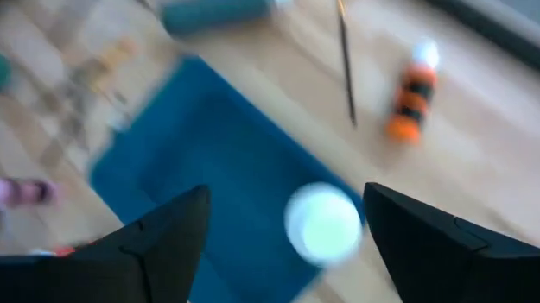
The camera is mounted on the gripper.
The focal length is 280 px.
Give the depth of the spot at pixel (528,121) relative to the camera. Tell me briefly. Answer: Approximately 11.6 in.
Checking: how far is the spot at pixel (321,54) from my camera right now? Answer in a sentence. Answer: The depth is 13.6 in.
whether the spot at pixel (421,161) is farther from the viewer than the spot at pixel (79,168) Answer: Nope
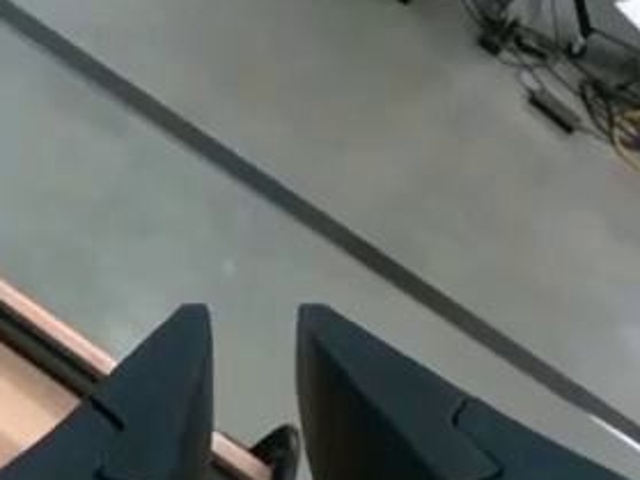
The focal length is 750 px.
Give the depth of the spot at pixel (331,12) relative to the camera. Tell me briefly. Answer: Approximately 101.1 in.
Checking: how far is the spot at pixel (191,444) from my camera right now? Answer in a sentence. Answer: The depth is 2.8 in.
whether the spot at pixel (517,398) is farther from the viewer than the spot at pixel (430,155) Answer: Nope
